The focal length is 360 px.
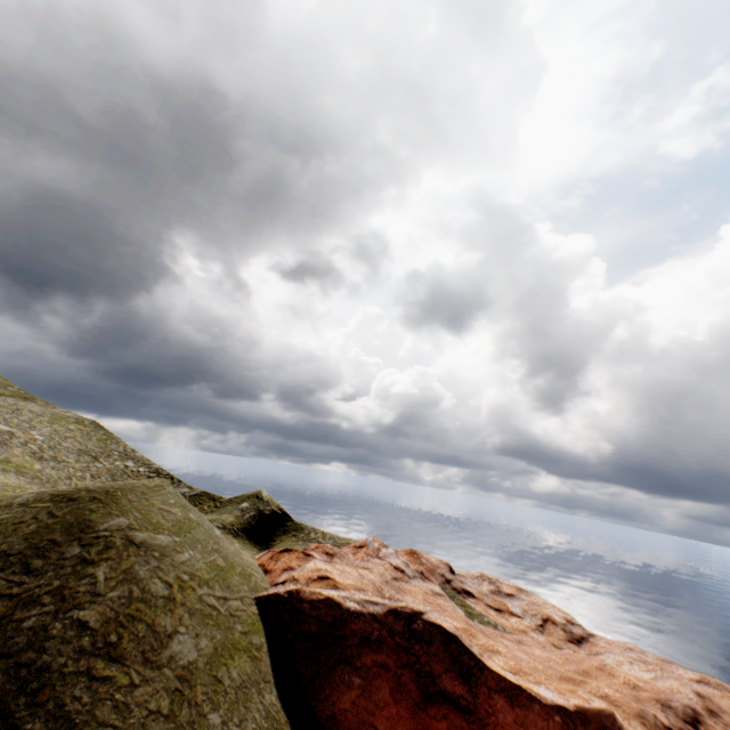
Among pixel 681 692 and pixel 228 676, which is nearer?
pixel 228 676

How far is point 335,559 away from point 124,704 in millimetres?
16711

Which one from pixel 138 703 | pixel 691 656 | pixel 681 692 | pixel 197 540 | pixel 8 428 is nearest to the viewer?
pixel 138 703

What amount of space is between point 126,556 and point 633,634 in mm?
92901

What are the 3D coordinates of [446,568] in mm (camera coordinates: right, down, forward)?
(8428, 21040, 37719)

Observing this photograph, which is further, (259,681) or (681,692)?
(681,692)

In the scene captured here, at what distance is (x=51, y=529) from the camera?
17.2 meters

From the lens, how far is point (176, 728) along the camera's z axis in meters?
13.1

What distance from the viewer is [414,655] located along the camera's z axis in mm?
19297

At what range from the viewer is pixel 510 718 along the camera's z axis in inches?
700

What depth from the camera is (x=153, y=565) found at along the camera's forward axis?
17375mm

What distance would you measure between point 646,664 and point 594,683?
13.6 metres

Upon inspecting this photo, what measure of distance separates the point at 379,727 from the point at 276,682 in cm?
530

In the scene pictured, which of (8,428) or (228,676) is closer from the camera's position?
(228,676)

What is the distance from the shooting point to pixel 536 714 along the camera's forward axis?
17.9 m

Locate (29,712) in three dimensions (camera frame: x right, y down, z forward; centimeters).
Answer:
(-1065, 1101, 1157)

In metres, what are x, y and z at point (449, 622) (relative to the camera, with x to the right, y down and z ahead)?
(5.78, 17.50, 24.83)

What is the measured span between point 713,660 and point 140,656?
95.8 meters

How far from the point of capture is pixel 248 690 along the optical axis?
52.2ft

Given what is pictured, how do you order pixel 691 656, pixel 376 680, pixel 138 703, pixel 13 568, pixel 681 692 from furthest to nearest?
pixel 691 656 > pixel 681 692 > pixel 376 680 > pixel 13 568 > pixel 138 703

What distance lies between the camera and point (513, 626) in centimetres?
3431

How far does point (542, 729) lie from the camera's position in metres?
17.8

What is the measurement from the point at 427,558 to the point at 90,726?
31.2 m
